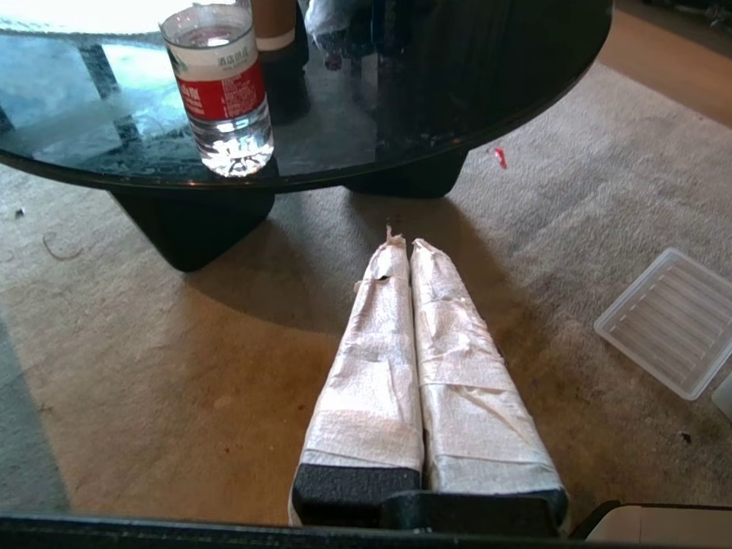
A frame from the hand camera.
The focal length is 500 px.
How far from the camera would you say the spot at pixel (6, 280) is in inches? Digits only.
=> 35.0
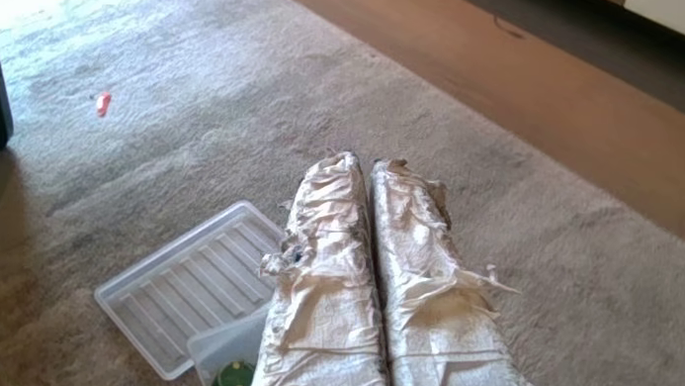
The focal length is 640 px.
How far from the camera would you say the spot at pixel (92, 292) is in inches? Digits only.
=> 34.3
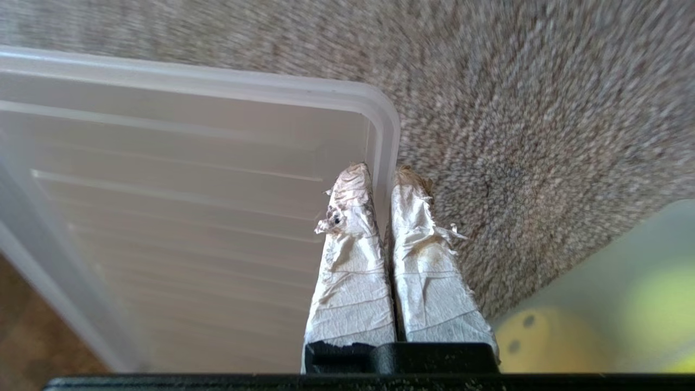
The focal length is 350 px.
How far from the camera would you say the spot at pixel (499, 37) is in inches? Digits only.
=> 6.3
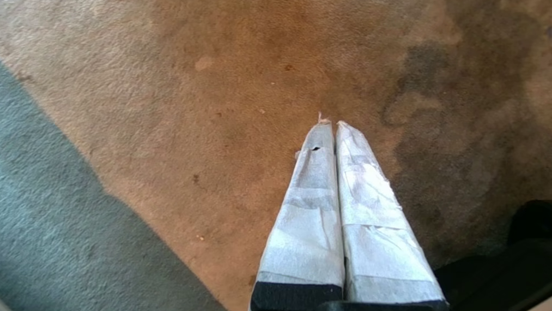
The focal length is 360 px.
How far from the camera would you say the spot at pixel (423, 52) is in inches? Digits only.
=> 19.2
